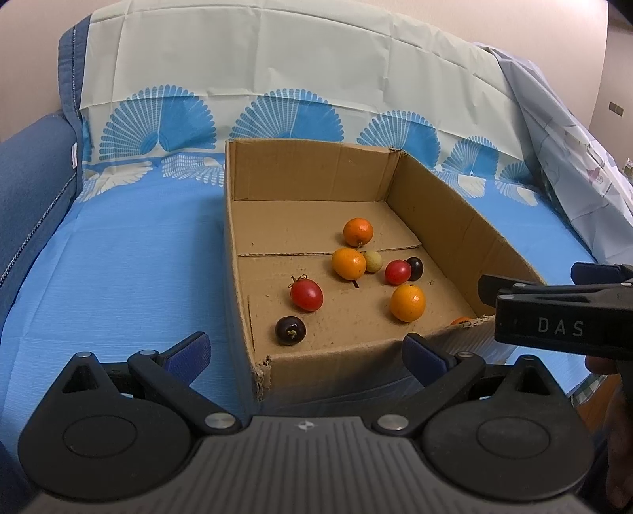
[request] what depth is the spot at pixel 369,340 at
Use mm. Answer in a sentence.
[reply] Along the camera's viewing axis, the spot at pixel 369,340 is 283 mm out.
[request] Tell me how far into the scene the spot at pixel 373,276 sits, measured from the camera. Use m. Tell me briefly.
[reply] The depth of the spot at pixel 373,276 is 0.360 m.
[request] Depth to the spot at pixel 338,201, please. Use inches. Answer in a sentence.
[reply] The camera sees the spot at pixel 338,201 at a depth of 19.3 in.
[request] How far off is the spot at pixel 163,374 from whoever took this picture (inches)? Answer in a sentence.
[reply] Measured from the camera, the spot at pixel 163,374 is 3.1 in away.
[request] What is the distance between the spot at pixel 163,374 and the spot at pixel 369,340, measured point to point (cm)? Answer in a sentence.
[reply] Measured in 3D, the distance from the spot at pixel 163,374 to the spot at pixel 369,340 is 23.4 cm.
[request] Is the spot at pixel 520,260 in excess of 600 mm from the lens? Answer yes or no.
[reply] no
